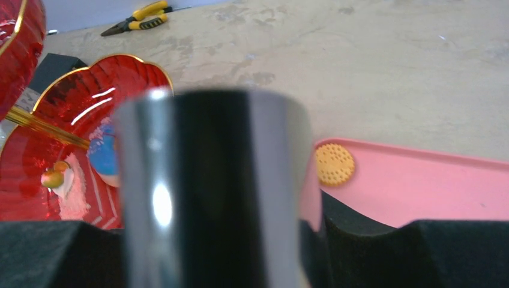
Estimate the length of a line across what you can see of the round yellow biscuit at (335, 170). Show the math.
Physical size ≈ 4.8 cm
Edge pixels: (333, 143), (337, 185)
Apparent size = √((337 - 333)² + (185 - 143)²) = 42 px
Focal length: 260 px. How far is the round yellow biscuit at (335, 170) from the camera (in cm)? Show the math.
Distance = focal length × physical size / apparent size = 260 × 4.8 / 42 = 29.7 cm
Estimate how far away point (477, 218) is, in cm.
23.9
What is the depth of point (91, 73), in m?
0.263
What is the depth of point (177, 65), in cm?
44.8
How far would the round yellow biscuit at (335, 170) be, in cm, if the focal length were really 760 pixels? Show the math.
Distance = focal length × physical size / apparent size = 760 × 4.8 / 42 = 86.9 cm
